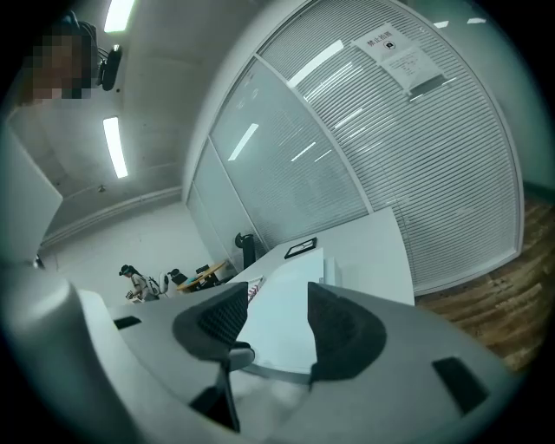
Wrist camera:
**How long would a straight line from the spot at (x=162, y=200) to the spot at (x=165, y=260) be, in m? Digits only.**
1.48

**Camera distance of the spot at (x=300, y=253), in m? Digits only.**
0.73

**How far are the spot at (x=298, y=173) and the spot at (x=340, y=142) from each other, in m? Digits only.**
0.35

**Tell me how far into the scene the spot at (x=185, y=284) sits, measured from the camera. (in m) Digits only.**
1.80

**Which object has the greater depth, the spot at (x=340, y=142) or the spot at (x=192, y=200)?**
spot at (x=192, y=200)

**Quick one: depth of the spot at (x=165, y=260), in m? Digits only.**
2.35

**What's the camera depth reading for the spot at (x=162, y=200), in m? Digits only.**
2.67

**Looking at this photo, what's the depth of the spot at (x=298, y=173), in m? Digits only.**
0.92

